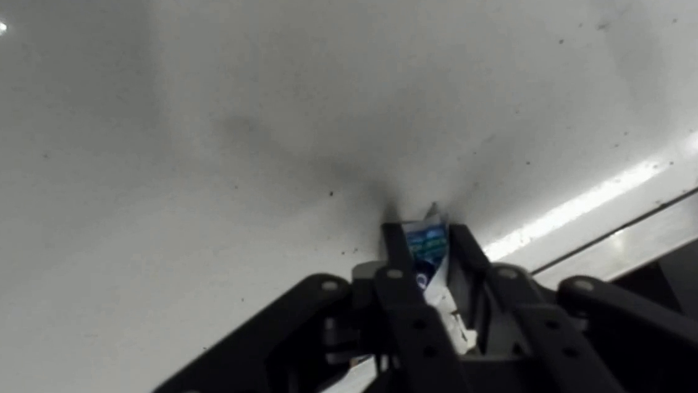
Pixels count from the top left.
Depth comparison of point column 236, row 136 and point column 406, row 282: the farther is point column 236, row 136.
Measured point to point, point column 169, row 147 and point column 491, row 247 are thirteen centimetres apart.
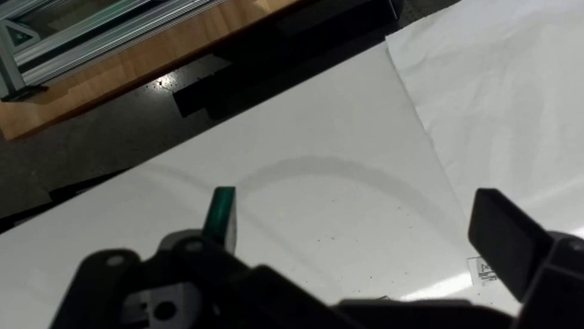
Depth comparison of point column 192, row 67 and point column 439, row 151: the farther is point column 192, row 67.
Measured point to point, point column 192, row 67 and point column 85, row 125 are thirty-nine centimetres apart.
